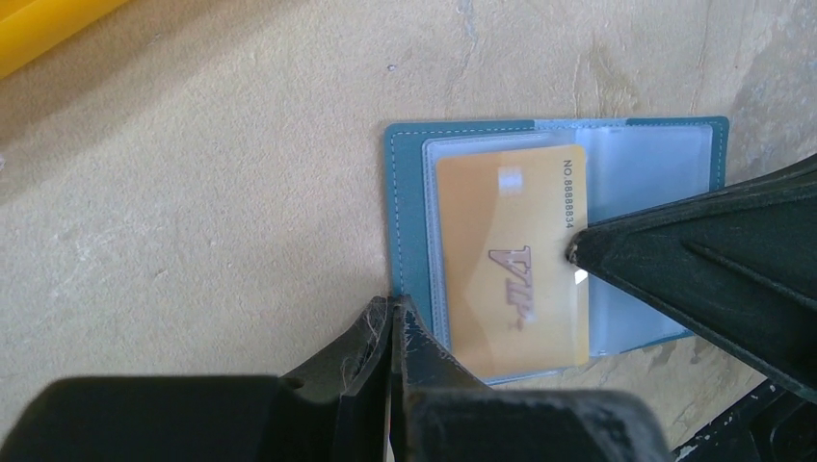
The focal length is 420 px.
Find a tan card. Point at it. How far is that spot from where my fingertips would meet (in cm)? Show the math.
Where the fingertips would meet: at (393, 305), depth ≈ 14.8 cm
Tan card: at (512, 192), depth ≈ 15.0 cm
Forward = object depth - fingertip depth = 15.0 - 14.8 = 0.2 cm
Right of the fingertips ≈ 4.3 cm
Down from the fingertips ≈ -4.1 cm
Straight-line distance = √(forward² + right² + down²) = √(0.2² + 4.3² + (-4.1)²) = 5.9 cm
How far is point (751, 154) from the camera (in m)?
0.203
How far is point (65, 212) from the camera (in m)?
0.118
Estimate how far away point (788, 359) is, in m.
0.121
